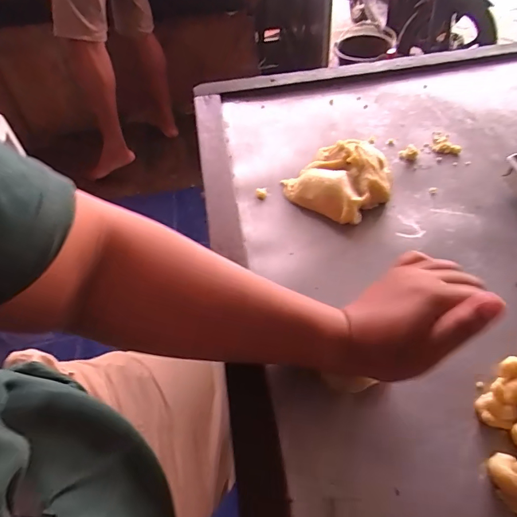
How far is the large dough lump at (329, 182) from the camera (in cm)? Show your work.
Edge pixels: (280, 183), (391, 183)
Physical size: about 13.7 cm
Apparent size = 391 - 280 = 111 px
Focal length: about 410 px
Depth = focal length * physical size / apparent size = 410 * 13.7 / 111 = 50.6 cm
